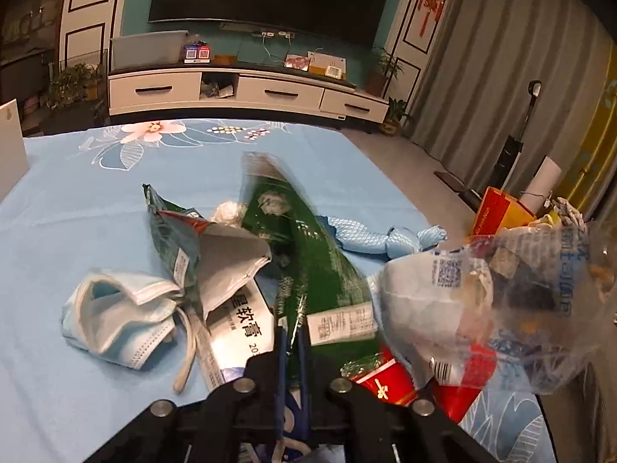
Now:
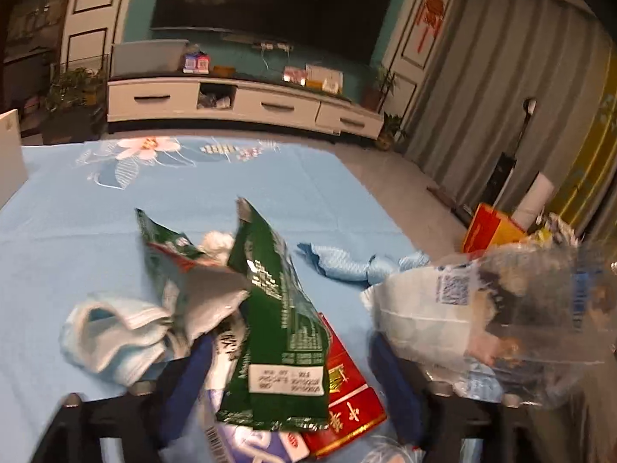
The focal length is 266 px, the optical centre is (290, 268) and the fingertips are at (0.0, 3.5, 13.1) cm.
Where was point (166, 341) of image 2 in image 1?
[175, 318]
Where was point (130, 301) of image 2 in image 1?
[137, 276]
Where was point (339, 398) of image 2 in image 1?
[364, 375]
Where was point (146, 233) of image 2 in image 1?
[154, 205]
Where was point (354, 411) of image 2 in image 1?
[383, 389]
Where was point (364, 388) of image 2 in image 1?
[391, 364]
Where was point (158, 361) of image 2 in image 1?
[168, 340]
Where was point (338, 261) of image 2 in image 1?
[356, 233]
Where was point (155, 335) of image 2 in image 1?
[163, 311]
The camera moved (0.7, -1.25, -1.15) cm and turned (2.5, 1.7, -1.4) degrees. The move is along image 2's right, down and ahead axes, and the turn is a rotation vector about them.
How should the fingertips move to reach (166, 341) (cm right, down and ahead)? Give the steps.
Same point in image 1: (175, 318)
Lens distortion: too large to triangulate
Depth by eye ≈ 14.4 cm
Right of the camera ≈ -7.5 cm
Down from the camera ≈ 4.5 cm
Offset = (right, down, depth) - fingertips = (-7.5, 4.5, 14.4) - (0.0, 3.5, 13.1) = (-7.5, 1.0, 1.3) cm
Is that point where the fingertips would close? no
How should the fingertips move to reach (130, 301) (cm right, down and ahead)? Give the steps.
Same point in image 1: (137, 276)
Lens distortion: too large to triangulate
Depth by eye ≈ 14.1 cm
Right of the camera ≈ -9.8 cm
Down from the camera ≈ 2.1 cm
Offset = (right, down, depth) - fingertips = (-9.8, 2.1, 14.1) - (0.0, 3.5, 13.1) = (-9.8, -1.4, 1.0) cm
Is that point where the fingertips would close? no
